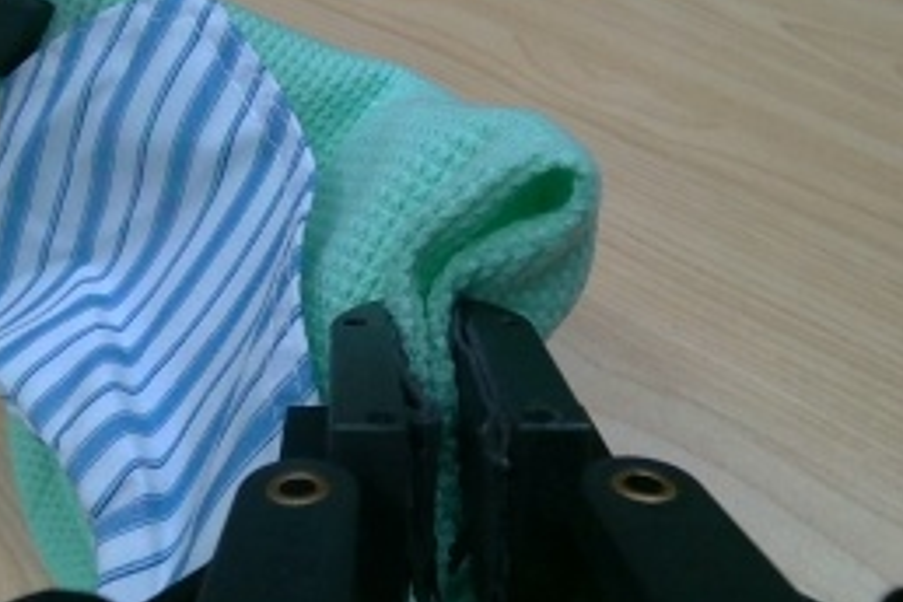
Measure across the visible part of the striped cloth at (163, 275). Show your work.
Actual size ≈ 6.2 cm
Opposite edges: (1, 392), (314, 168)
Apparent size = √((314 − 1)² + (392 − 168)²) = 385 px
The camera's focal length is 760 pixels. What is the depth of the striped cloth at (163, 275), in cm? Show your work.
Distance from the camera = focal length × actual size ÷ apparent size = 760 × 6.2 ÷ 385 = 12.2 cm
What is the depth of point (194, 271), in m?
0.128
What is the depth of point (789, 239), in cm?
21.4
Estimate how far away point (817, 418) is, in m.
0.184
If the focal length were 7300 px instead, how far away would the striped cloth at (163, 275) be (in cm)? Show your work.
Distance from the camera = focal length × actual size ÷ apparent size = 7300 × 6.2 ÷ 385 = 117.6 cm
